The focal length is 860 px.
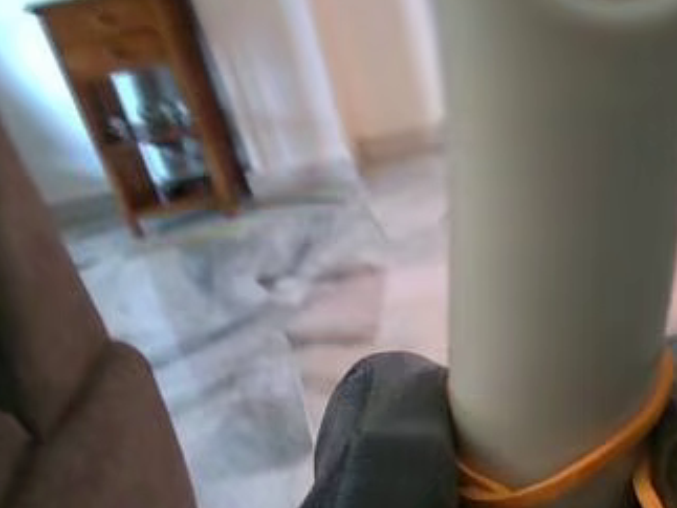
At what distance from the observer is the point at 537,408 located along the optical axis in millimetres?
71

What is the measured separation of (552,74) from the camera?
61 millimetres

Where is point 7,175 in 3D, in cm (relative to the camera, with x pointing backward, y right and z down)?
(-90.9, -31.8, -7.4)

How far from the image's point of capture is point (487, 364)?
0.07 m

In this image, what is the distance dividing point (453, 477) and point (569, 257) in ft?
0.07

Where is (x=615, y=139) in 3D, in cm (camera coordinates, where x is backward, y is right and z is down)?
(-6.2, 2.0, -0.9)

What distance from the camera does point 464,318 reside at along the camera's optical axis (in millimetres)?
73

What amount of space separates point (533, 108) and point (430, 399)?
0.091 ft

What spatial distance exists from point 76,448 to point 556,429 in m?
0.85

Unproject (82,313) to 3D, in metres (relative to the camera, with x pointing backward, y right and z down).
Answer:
(-0.937, -0.260, 0.064)

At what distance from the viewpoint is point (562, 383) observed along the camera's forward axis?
7.0 cm

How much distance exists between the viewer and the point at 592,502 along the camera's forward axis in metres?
0.07

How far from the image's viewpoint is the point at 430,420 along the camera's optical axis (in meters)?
0.07

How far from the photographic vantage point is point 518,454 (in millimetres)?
74

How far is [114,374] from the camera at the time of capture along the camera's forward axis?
0.94 metres
